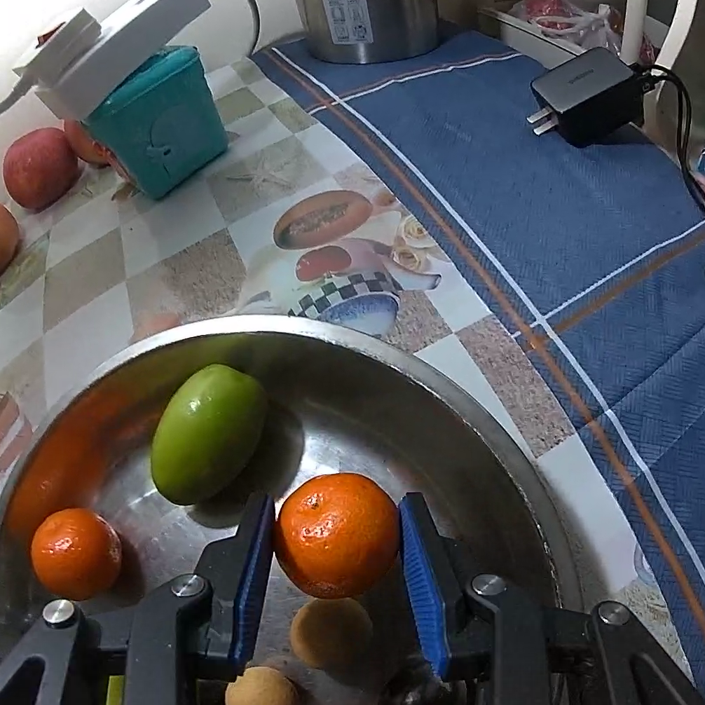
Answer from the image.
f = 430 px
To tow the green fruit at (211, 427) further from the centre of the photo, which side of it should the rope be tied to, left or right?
left

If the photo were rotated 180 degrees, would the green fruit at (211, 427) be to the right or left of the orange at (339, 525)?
right

